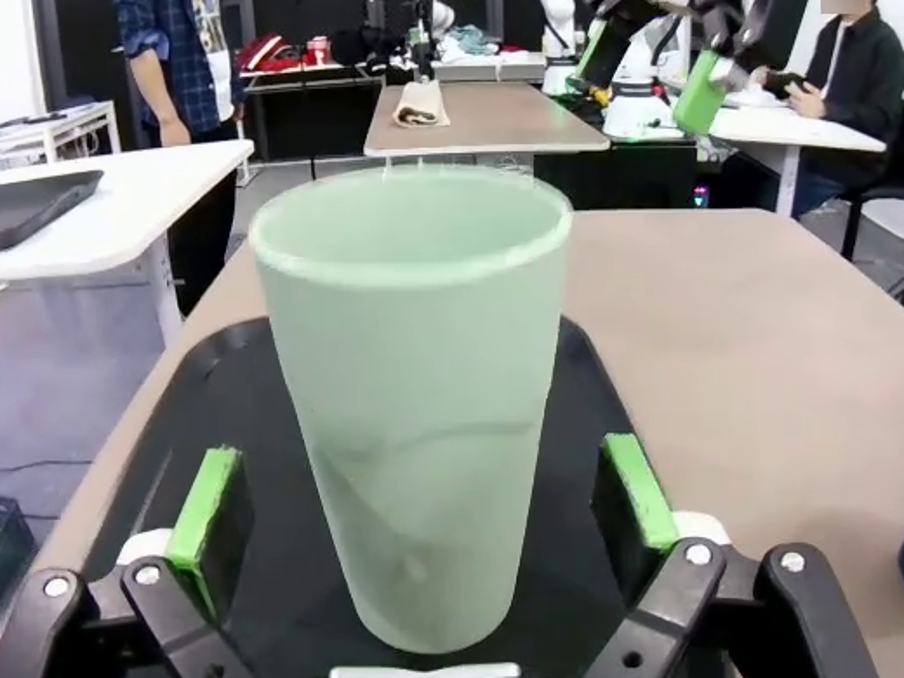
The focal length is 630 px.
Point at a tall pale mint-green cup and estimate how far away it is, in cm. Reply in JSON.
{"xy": [412, 280], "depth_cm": 13.4}
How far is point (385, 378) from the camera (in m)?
0.15
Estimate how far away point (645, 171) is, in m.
1.56
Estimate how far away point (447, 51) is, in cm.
352.0
